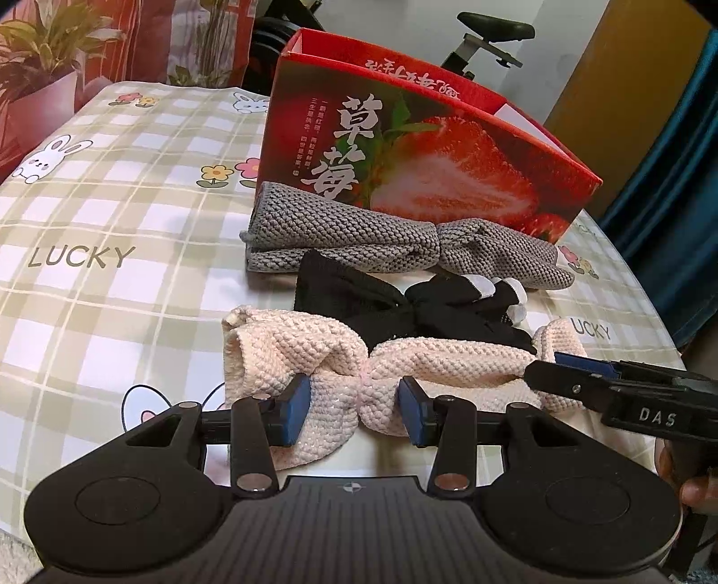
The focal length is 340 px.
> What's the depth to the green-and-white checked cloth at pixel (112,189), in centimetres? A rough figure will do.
23 cm
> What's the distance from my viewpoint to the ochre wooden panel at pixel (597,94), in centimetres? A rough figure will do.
54 cm
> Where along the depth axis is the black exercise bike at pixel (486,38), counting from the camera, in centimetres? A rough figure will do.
73 cm
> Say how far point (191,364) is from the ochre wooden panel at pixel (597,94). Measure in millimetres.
964 mm
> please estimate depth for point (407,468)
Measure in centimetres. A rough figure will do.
17 cm
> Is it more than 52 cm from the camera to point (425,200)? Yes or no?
no
